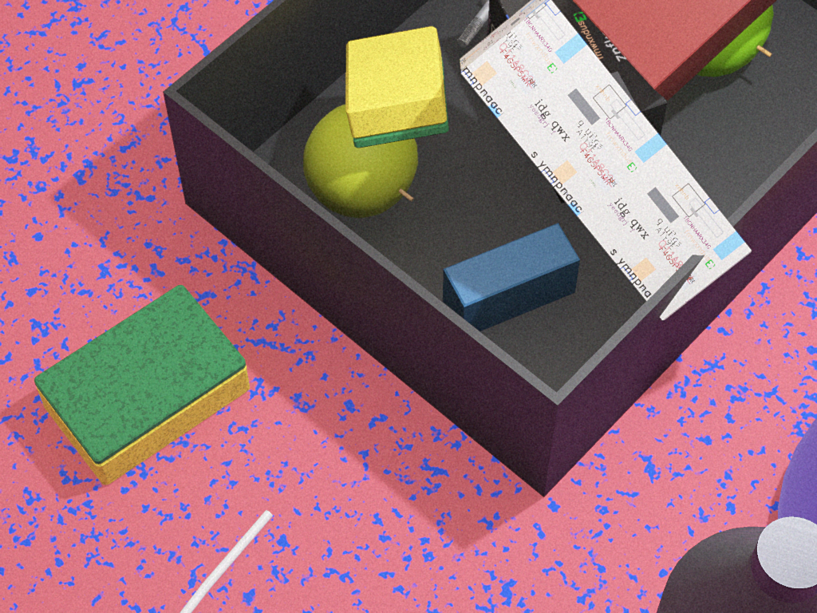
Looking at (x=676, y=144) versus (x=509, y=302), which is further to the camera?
(x=676, y=144)

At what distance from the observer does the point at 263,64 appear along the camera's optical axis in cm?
113.0

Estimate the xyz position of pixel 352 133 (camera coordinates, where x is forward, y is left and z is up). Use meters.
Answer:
(1.079, 0.033, 0.101)

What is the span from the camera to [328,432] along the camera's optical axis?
1095 millimetres

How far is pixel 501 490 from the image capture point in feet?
3.530

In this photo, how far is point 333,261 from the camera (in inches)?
41.71

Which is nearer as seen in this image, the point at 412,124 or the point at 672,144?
the point at 412,124

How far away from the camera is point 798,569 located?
0.721m

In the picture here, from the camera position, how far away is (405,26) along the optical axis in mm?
1240

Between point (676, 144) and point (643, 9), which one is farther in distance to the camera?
point (676, 144)

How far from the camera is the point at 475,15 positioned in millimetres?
1245

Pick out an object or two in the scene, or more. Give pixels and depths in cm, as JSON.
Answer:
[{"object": "box", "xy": [601, 152], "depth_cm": 100.4}, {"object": "bolt", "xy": [474, 25], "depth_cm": 122.6}]

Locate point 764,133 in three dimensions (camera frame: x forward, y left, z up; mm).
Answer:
(1196, -231, 112)

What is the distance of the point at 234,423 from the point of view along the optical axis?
3.602 ft

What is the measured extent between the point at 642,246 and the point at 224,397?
0.265m

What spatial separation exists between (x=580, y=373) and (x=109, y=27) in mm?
454

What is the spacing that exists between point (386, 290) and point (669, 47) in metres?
0.223

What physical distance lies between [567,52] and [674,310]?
0.155 metres
